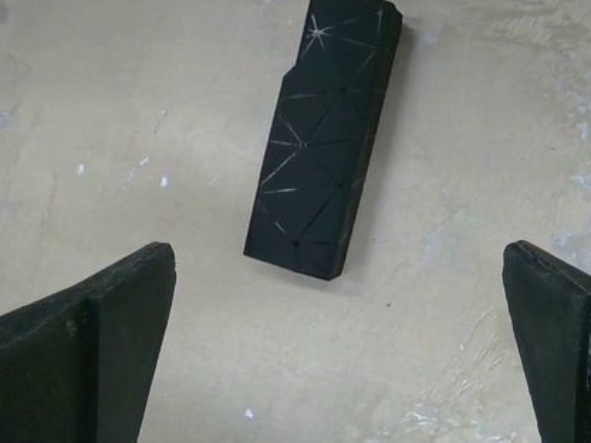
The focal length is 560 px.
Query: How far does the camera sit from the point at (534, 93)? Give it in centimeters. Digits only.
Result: 30.5
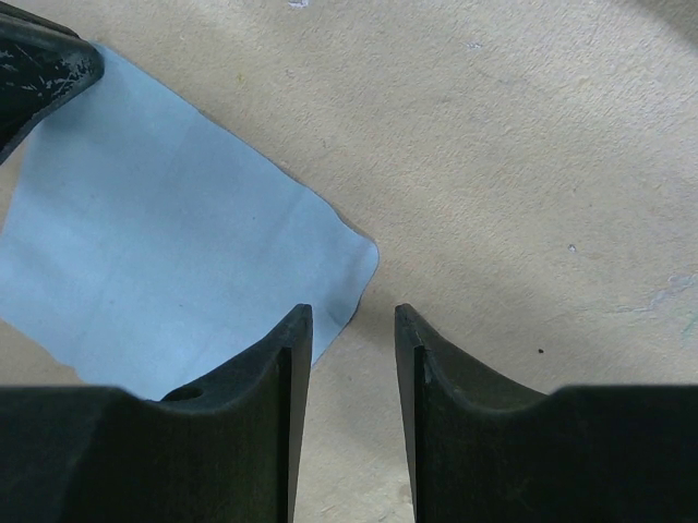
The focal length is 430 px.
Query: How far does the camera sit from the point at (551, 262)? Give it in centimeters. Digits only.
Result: 14.4
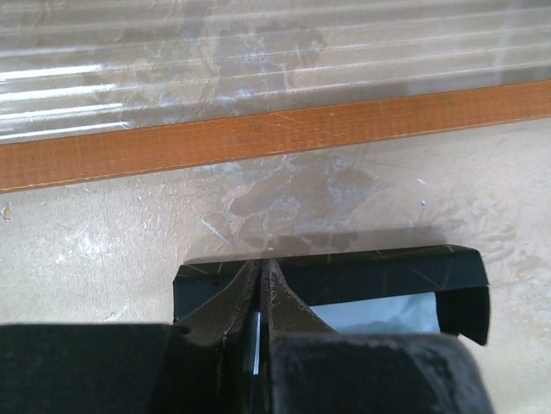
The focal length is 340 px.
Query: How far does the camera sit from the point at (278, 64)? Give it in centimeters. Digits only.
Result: 18.0
